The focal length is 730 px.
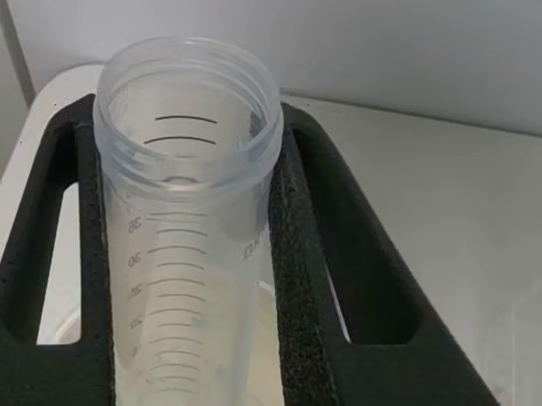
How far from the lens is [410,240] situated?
0.320 metres

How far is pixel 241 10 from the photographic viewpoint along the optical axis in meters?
0.301

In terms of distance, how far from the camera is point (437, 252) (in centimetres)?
31.9

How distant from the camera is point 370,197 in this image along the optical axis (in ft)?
1.081

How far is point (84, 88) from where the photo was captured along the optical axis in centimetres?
33.6

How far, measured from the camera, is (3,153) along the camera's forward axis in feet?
1.568

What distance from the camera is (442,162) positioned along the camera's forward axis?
34.1 centimetres

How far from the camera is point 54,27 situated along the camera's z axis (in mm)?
329

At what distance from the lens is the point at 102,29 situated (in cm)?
32.4
